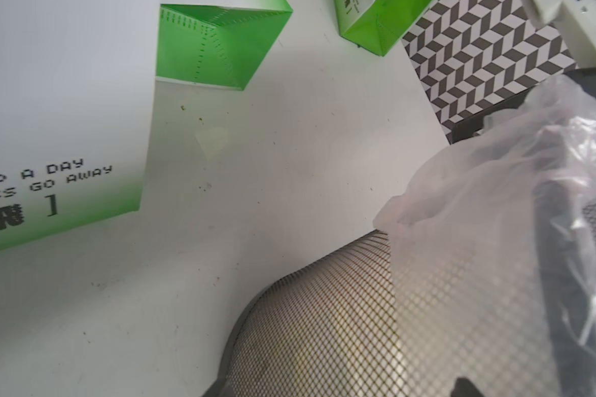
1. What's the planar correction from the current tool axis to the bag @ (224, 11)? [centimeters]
The gripper should go 8.0 centimeters to the left and 8.9 centimeters up.
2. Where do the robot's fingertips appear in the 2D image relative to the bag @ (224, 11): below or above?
The robot's fingertips appear below the bag @ (224, 11) in the 2D image.
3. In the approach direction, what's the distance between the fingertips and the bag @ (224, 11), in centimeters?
23.5 centimeters or so.
